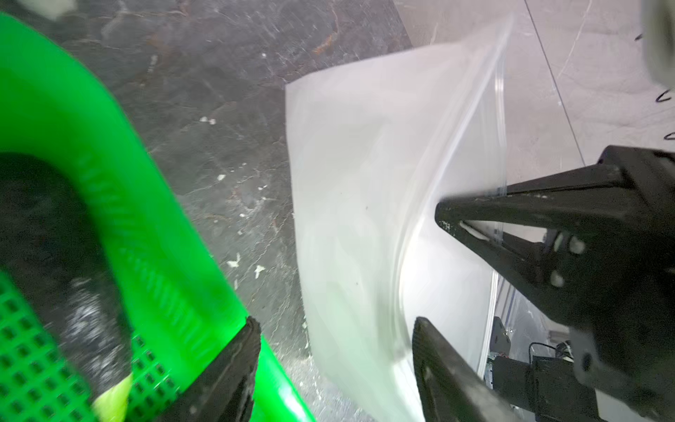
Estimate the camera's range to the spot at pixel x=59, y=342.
About 125 millimetres.
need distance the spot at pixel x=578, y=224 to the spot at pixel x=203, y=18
About 333 millimetres.
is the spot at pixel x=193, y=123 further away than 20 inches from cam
no
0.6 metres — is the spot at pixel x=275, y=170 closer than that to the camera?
yes
